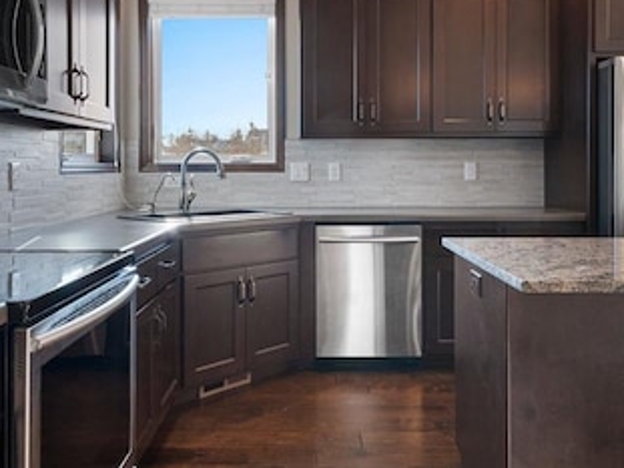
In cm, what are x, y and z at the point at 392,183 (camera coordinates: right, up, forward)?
(51, 33, 402)

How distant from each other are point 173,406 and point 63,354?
1676 mm

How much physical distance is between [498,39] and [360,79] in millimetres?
842

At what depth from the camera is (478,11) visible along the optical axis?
11.8 ft

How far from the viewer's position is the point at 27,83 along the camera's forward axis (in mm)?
1742

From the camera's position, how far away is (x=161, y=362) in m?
2.66

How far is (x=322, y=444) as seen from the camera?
2.68 meters

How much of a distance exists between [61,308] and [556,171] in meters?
3.20

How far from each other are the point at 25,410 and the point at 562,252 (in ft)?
5.22

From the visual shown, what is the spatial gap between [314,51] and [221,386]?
1.90 meters

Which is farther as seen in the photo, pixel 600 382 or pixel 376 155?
pixel 376 155

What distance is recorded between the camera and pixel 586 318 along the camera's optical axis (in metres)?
1.80

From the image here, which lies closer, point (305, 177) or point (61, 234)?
point (61, 234)

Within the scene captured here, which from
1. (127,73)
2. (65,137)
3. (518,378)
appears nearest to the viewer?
(518,378)

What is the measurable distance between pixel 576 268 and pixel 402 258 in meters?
1.74

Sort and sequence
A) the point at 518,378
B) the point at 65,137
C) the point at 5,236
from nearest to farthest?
the point at 518,378
the point at 5,236
the point at 65,137

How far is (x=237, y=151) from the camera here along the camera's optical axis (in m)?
4.01

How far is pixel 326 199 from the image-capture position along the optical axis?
4.02m

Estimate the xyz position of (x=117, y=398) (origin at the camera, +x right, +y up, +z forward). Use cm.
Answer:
(-54, -45, 181)

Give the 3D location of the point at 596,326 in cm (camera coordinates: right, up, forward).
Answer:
(78, -25, 180)

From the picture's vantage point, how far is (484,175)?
13.2ft

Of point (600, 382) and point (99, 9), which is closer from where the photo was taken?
point (600, 382)

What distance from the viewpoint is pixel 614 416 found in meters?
1.83
